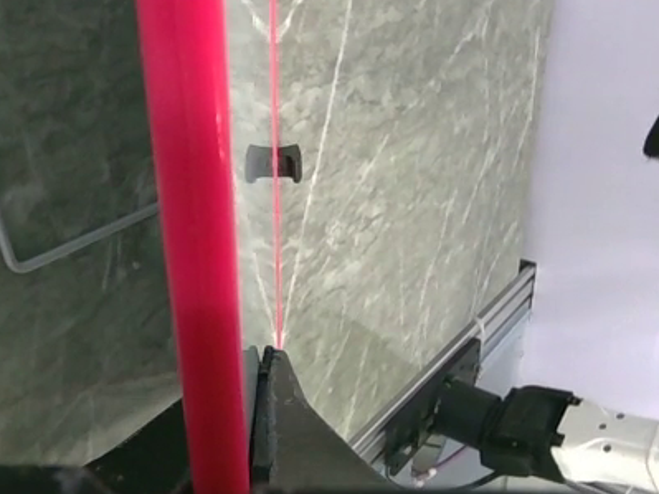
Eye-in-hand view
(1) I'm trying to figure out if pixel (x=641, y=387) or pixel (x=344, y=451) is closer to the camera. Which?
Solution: Pixel (x=344, y=451)
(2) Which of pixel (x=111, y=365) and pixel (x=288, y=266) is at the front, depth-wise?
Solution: Pixel (x=111, y=365)
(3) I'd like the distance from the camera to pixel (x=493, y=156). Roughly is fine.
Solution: Approx. 27 inches
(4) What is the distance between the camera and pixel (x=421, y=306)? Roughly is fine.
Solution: Approx. 25 inches
